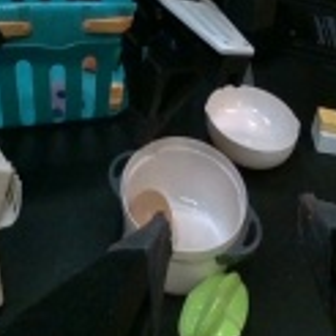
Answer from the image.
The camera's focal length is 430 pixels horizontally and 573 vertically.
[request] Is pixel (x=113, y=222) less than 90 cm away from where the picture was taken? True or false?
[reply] true
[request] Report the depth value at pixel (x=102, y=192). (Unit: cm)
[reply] 50.1 cm
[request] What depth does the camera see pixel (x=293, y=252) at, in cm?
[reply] 48.0 cm
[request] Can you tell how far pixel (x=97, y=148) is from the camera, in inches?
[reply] 21.4 in
